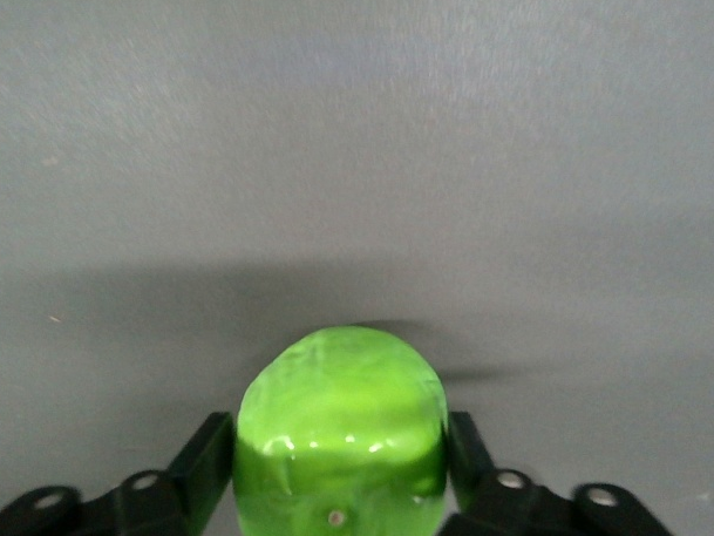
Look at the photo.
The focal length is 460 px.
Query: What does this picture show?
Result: A shiny, rounded green object that looks like an apple sits between two black gripper fingers in front of a plain grey surface.
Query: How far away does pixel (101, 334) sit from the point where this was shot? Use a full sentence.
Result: As far as I can tell, pixel (101, 334) is 178 millimeters from the camera.
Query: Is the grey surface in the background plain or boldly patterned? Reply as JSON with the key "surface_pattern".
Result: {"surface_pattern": "plain"}
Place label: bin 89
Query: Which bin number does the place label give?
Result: Bin 89
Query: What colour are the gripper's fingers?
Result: The gripper's fingers are black.
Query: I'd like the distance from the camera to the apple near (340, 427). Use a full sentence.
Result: As far as I can tell, the apple near (340, 427) is 124 millimeters from the camera.
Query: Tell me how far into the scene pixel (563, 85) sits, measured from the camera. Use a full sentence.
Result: From where the picture was taken, pixel (563, 85) is about 158 millimeters away.
